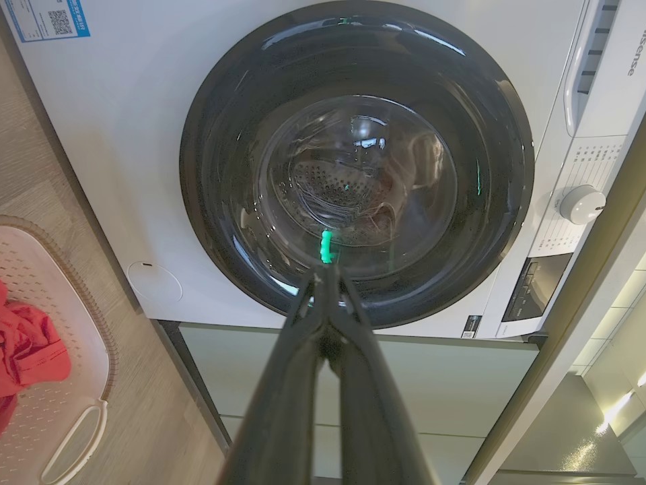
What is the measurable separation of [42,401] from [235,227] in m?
0.340

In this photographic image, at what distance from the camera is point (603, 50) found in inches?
12.77

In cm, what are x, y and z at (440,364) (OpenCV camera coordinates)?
(25.0, 26.0, 70.0)

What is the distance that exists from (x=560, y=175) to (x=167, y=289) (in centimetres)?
68.0

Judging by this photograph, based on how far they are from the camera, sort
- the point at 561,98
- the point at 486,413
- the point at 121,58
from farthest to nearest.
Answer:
1. the point at 486,413
2. the point at 121,58
3. the point at 561,98

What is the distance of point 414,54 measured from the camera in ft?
1.078

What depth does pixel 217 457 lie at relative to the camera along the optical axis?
1174 millimetres

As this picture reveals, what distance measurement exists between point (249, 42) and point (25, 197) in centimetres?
40.4

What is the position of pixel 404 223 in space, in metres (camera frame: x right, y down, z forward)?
(0.126, -0.030, 0.506)

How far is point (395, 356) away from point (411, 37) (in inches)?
23.27

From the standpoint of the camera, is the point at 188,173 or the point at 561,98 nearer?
the point at 561,98

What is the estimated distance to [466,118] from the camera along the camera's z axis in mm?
367

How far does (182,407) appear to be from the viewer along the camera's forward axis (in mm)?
943

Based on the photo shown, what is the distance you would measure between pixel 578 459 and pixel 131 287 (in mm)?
1744

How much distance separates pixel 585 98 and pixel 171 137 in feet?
1.723

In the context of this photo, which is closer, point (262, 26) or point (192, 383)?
point (262, 26)

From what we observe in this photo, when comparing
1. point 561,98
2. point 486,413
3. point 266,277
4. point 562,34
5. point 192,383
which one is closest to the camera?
point 562,34

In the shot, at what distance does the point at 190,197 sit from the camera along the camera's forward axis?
475mm

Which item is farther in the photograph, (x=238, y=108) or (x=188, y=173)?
(x=188, y=173)

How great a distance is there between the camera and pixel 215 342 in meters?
0.762

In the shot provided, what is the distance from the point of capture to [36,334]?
420 millimetres

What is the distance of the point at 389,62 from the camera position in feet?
1.156

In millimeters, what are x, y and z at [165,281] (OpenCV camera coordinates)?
(-299, 74, 640)
